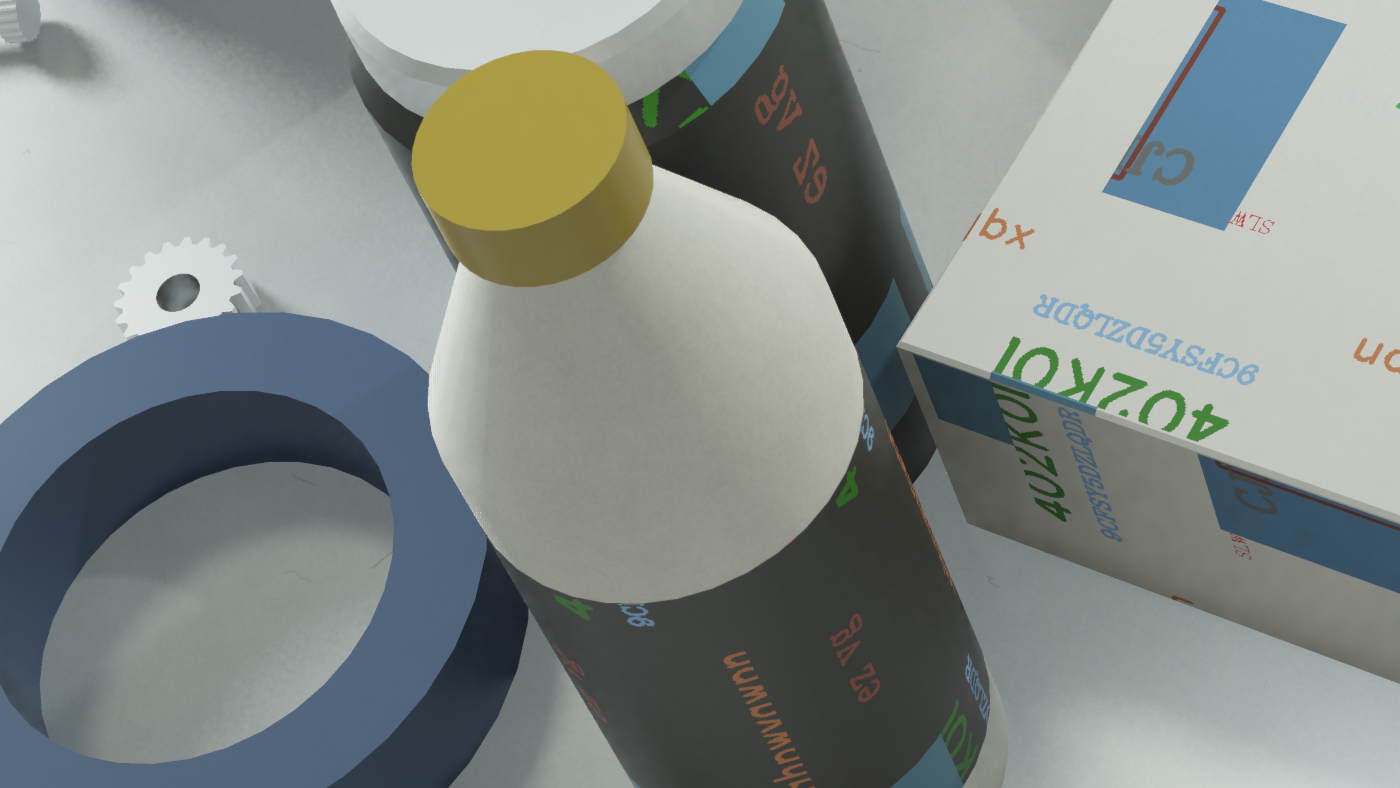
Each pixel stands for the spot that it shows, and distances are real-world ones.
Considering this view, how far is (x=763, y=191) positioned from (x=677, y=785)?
9.3cm

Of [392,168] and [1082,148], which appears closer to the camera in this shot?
[1082,148]

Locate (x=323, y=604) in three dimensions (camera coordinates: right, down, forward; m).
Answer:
(-0.068, 0.038, 0.709)

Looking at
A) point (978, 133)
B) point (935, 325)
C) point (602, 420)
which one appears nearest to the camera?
point (602, 420)

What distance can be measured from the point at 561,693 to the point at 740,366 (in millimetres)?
154

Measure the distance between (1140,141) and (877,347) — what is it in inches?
2.16

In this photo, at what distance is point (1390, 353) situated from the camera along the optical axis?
2.003 ft

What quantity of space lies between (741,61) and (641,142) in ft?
0.21

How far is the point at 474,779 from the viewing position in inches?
26.77

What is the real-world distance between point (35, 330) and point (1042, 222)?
8.71 inches

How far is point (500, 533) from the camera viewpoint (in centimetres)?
56.4

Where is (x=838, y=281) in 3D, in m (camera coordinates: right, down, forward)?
(0.022, -0.018, 0.636)

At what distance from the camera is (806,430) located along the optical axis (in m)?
0.55

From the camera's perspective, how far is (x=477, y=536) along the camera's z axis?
0.68 meters

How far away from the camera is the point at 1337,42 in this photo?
64.7 cm

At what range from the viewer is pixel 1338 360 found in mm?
612

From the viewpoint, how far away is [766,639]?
0.58 m

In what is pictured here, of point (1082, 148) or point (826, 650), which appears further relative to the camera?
point (1082, 148)

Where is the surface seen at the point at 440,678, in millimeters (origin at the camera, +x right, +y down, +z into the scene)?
(-44, 48, 666)

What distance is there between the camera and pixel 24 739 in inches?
26.78

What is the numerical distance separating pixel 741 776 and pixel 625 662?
0.04m

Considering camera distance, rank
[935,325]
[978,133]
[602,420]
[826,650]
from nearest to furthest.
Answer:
[602,420] < [826,650] < [935,325] < [978,133]
